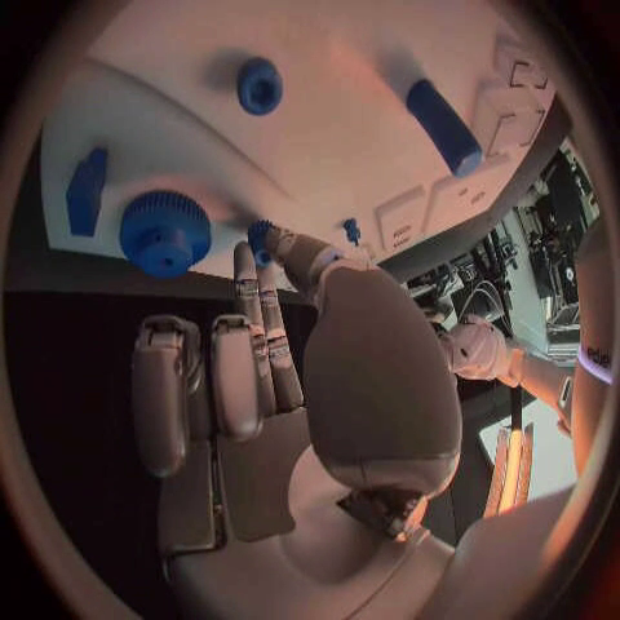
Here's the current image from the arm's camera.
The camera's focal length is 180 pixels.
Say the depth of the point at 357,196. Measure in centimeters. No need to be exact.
13

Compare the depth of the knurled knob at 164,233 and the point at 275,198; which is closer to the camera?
knurled knob at 164,233

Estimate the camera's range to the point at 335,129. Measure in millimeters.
68

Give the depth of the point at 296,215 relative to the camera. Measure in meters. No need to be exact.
0.13

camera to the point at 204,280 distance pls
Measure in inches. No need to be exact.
7

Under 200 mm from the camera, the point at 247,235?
yes

